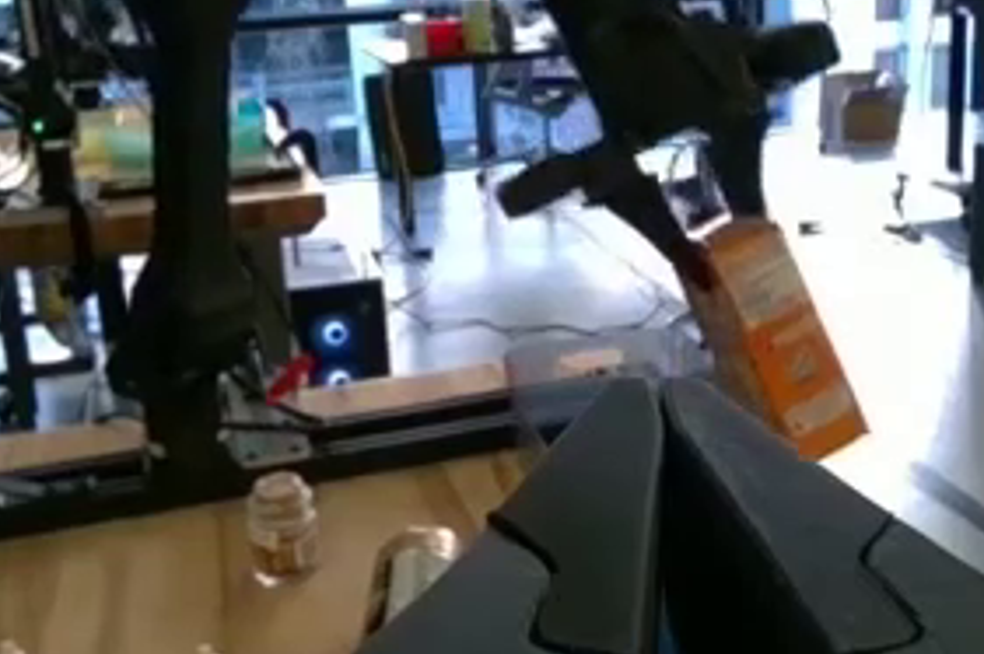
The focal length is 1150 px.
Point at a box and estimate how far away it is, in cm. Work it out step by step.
Pixel: (775, 333)
Edges: (716, 366), (822, 319)
Size in pixels = sqrt((822 - 716)^2 + (366 - 319)^2) = 116 px
Actual size: about 5.9 cm
Depth = focal length * actual size / size in pixels = 1150 * 5.9 / 116 = 58.5 cm
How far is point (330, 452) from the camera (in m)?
0.841
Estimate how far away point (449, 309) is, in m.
3.470
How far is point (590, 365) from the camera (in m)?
0.889
